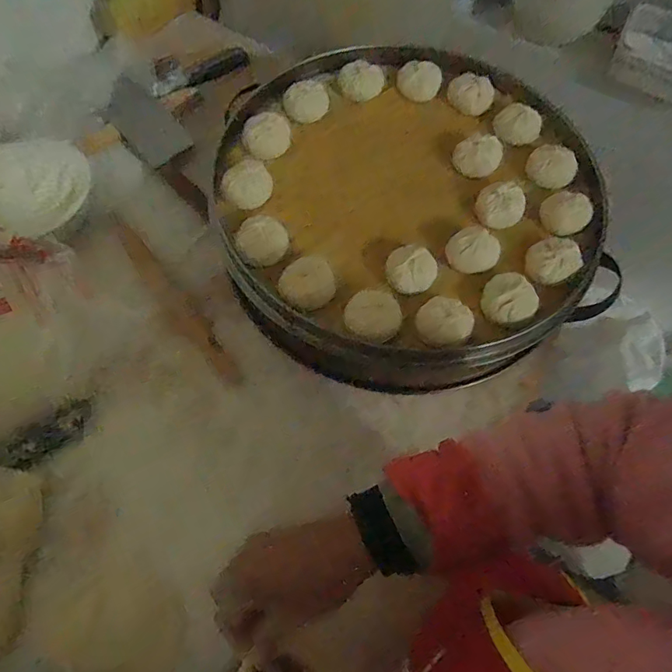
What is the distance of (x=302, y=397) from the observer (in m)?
0.594

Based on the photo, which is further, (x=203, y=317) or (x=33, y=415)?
(x=203, y=317)

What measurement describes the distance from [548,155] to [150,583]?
28.50 inches

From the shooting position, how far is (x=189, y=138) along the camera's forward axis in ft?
2.559

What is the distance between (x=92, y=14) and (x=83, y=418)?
2.108ft

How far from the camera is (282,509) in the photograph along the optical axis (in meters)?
0.563

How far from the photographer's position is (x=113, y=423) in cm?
54.5

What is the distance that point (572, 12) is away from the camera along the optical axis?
31.52 inches

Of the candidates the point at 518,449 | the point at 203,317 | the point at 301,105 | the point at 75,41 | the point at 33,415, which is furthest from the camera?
the point at 75,41

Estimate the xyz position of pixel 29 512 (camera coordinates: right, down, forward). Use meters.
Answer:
(-0.319, 0.184, 0.491)

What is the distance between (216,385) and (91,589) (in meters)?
0.246

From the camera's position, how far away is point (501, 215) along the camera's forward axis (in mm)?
592

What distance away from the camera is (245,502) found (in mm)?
560

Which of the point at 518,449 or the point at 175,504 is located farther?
the point at 175,504

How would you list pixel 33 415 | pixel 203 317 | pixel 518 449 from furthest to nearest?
pixel 203 317 → pixel 33 415 → pixel 518 449

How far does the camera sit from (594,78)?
82.7cm

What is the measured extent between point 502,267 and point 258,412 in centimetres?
38.3

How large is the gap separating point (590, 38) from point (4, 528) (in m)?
1.083

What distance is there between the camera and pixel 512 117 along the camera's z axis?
0.660 meters

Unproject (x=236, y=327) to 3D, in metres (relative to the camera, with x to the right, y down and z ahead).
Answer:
(-0.128, -0.012, 0.606)

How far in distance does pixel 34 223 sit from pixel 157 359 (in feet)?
0.821

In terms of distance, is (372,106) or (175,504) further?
(372,106)

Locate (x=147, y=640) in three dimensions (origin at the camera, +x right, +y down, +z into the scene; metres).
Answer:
(-0.191, 0.308, 0.476)
